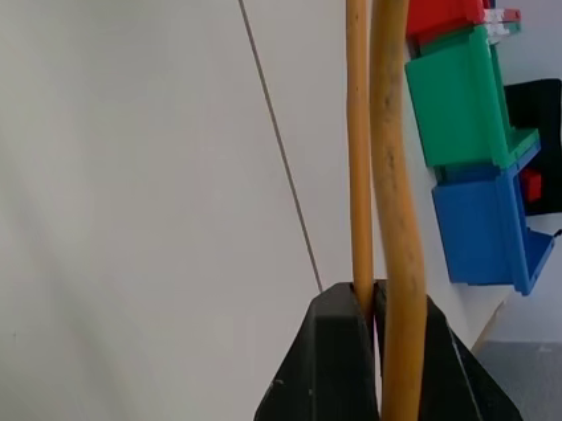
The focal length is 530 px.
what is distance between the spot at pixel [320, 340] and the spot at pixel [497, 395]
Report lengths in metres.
It's about 0.024 m.
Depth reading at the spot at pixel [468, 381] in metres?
The spot at pixel [468, 381] sits about 0.063 m away.
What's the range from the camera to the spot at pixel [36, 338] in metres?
The spot at pixel [36, 338] sits about 0.190 m away.
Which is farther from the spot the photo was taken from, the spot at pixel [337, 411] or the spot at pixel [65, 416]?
I think the spot at pixel [65, 416].
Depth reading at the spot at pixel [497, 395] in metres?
I'd estimate 0.063 m.
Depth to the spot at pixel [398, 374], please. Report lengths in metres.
Estimated at 0.059 m.
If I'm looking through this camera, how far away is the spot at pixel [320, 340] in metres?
The spot at pixel [320, 340] sits about 0.070 m away.
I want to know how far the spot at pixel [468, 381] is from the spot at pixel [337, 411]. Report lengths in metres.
Somewhere around 0.018 m.
